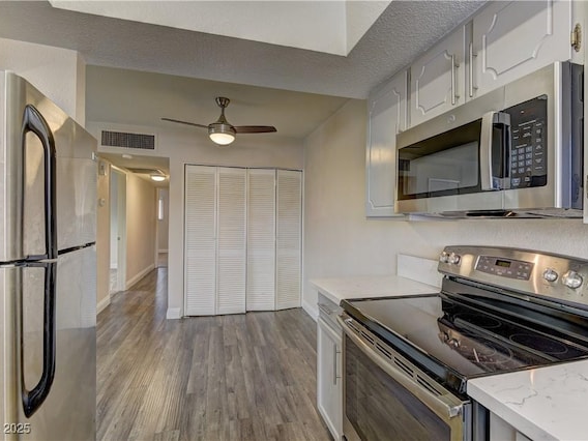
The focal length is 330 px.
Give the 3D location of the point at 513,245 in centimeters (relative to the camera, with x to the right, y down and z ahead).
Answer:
(98, 11, 145)

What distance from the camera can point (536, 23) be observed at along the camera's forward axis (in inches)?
40.4

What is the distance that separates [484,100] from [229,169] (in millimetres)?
3781

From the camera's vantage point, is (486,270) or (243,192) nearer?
(486,270)

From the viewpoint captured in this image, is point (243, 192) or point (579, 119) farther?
point (243, 192)

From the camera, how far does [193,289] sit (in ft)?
14.7

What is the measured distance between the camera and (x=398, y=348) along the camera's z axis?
113 centimetres

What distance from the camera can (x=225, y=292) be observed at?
461 centimetres

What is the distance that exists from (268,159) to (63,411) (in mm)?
3815

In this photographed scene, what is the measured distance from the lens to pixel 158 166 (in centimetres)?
518

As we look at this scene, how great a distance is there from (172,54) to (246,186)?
2.90 m

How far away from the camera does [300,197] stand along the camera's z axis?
4.87 meters

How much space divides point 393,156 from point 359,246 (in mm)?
1373

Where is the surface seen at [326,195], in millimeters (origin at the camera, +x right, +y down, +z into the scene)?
(397, -307, 3982)

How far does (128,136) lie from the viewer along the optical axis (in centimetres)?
426

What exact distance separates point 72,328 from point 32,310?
0.39m

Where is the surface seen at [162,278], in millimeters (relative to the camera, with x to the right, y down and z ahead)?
(-2835, 1258, 7215)

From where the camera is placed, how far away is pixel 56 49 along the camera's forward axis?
68.7 inches

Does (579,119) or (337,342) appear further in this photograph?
(337,342)

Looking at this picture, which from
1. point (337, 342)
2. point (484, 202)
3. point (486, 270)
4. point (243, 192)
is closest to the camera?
point (484, 202)

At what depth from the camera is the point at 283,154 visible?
189 inches

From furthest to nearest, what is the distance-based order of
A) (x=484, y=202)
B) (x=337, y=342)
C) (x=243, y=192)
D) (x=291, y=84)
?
(x=243, y=192)
(x=291, y=84)
(x=337, y=342)
(x=484, y=202)

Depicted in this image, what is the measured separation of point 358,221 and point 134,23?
2283 millimetres
